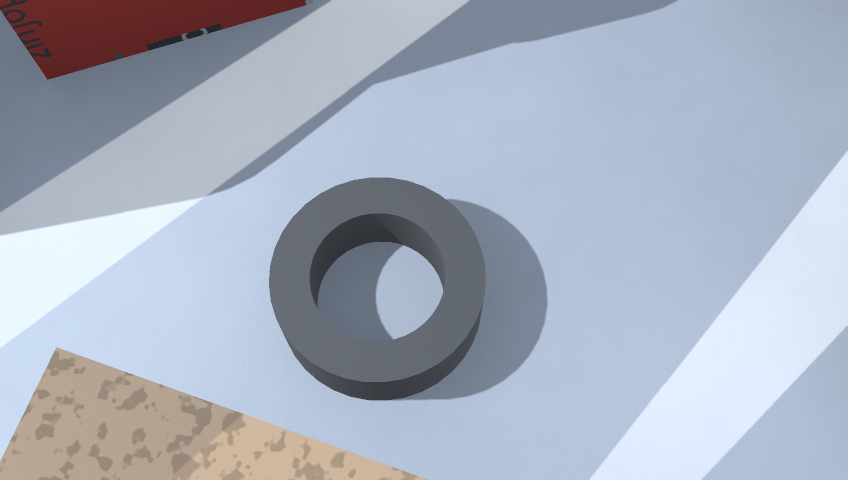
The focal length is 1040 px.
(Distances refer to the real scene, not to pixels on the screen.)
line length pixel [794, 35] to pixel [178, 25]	0.170 m
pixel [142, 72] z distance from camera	0.287 m
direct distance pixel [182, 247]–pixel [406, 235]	0.058 m
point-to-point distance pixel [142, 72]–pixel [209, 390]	0.093 m
